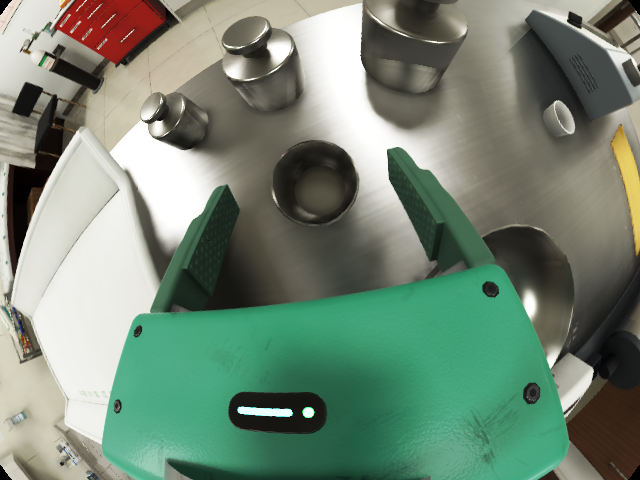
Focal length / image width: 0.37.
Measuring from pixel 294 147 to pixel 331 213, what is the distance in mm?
66

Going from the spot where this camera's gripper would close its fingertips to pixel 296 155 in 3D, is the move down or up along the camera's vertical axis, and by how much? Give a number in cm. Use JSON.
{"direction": "up", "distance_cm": 3.1}

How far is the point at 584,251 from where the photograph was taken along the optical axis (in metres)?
0.177

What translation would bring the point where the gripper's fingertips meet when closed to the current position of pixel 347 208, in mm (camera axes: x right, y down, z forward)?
(28, 15, 29)

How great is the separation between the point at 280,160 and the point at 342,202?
2.64 inches

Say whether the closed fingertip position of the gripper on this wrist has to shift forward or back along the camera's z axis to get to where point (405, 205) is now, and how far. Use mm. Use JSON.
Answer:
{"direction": "back", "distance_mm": 26}

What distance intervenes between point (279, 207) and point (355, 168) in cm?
6.4

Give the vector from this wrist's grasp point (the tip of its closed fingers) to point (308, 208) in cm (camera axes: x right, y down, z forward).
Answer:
(-0.3, 0.9, 7.2)

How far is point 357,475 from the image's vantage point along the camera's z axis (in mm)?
23

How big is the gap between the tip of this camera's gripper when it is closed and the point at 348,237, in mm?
87

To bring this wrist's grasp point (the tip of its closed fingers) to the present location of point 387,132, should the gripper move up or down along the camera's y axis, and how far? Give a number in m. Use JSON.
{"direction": "up", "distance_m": 0.066}

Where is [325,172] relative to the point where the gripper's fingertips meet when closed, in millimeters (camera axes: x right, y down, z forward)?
(13, -24, 69)

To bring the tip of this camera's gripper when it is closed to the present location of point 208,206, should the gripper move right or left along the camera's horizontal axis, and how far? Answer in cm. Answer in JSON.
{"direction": "left", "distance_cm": 5.5}

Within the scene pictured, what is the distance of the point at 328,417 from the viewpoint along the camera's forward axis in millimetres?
32

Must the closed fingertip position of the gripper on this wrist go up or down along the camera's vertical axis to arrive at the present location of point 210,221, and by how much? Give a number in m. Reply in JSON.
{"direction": "down", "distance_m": 0.028}

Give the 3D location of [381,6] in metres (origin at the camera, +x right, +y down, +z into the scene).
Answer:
(0.049, -0.184, 0.116)

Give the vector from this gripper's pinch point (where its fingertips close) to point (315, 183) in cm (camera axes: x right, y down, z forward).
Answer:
(0.4, -1.4, 7.0)

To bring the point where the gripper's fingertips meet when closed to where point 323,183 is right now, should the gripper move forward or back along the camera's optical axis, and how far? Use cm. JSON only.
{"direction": "forward", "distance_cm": 7.0}

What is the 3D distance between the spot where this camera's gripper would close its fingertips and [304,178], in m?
0.074

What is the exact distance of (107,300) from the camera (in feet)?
0.509
